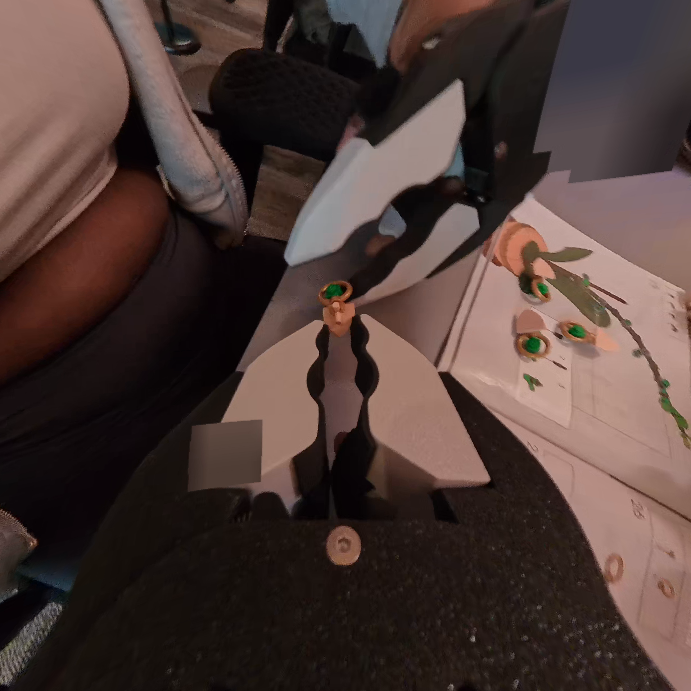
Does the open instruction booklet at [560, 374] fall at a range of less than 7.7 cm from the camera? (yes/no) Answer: No
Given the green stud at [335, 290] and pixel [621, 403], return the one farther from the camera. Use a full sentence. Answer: In terms of distance to the camera, between the green stud at [335, 290] and pixel [621, 403] the larger belongs to pixel [621, 403].
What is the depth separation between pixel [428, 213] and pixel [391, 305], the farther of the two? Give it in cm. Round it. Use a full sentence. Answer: Seen from the camera, pixel [391, 305] lies further off than pixel [428, 213] by about 4 cm.
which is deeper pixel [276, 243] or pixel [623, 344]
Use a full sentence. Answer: As for pixel [276, 243] and pixel [623, 344], the farther away is pixel [276, 243].
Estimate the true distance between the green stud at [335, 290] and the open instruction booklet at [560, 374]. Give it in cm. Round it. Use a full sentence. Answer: A straight line from the green stud at [335, 290] to the open instruction booklet at [560, 374] would be 16 cm long.
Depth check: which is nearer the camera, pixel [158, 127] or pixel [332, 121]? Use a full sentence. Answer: For pixel [158, 127] versus pixel [332, 121], closer to the camera is pixel [158, 127].
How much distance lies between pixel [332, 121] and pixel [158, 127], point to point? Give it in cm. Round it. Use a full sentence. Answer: The segment joining pixel [332, 121] and pixel [158, 127] has a length of 18 cm.
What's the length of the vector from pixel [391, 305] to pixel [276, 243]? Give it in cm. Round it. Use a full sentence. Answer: The Euclidean distance from pixel [391, 305] to pixel [276, 243] measures 24 cm.
